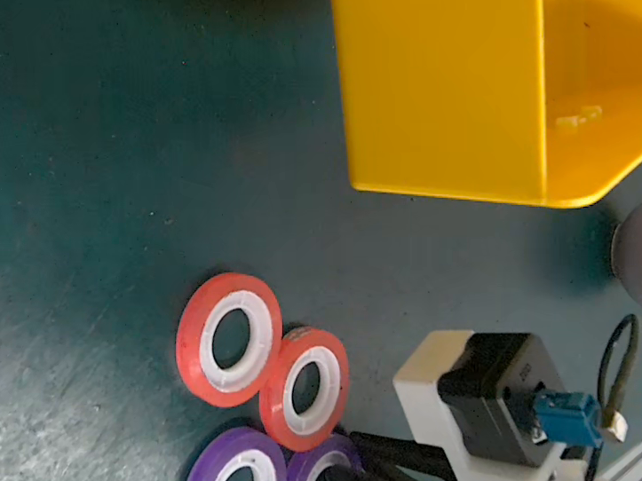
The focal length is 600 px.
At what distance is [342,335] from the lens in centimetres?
30.4

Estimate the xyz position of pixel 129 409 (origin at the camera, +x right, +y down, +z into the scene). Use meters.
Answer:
(-0.072, 0.058, 0.217)

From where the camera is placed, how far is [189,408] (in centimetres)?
23.8

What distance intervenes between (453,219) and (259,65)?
0.17 m

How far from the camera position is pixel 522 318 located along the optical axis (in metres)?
0.45

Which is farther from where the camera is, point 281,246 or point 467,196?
point 281,246

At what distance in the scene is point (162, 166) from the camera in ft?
0.71

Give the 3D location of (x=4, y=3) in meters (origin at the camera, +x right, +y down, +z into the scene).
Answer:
(-0.097, -0.068, 0.170)

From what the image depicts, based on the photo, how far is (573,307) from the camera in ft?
1.72

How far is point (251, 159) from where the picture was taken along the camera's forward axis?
9.76 inches

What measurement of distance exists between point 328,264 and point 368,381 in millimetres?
70

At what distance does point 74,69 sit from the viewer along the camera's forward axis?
0.19 m

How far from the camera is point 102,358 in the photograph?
0.21 metres

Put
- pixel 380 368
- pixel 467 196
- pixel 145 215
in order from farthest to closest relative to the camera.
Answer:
1. pixel 380 368
2. pixel 145 215
3. pixel 467 196

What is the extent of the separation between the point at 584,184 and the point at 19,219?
0.528ft

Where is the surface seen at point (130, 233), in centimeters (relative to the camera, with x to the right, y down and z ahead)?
(-7.0, -0.3, 20.9)

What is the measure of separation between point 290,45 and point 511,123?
14.1 cm

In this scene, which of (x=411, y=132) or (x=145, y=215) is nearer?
(x=411, y=132)

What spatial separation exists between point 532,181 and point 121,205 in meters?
0.14

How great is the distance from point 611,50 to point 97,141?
22.9 cm

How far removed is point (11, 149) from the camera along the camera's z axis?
0.18m

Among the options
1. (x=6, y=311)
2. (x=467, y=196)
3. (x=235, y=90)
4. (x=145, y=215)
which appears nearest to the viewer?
(x=467, y=196)

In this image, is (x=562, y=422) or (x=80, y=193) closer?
(x=80, y=193)
